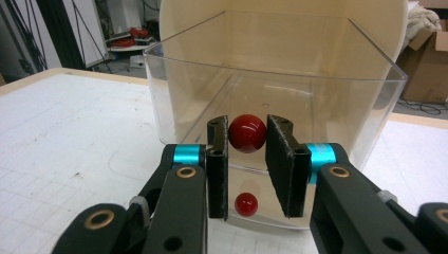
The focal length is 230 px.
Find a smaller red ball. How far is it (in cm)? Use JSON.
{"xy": [245, 204], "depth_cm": 16.4}
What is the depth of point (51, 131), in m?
0.336
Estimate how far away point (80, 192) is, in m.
0.244
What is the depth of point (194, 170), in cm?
6.8
